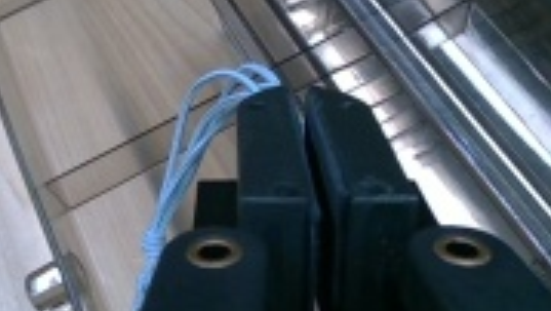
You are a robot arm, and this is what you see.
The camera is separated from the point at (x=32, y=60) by 28 centimeters.
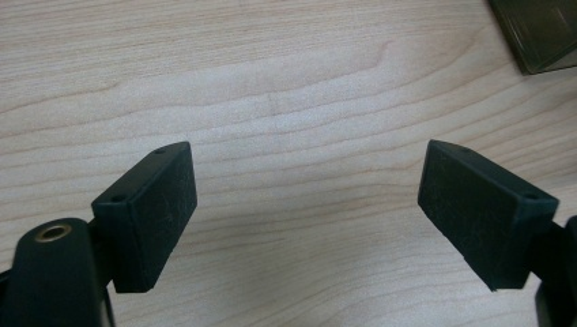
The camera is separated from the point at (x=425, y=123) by 15 centimeters.
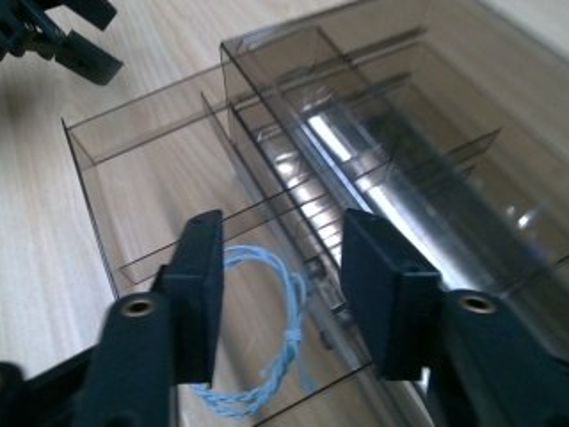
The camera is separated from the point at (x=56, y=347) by 21 centimeters.
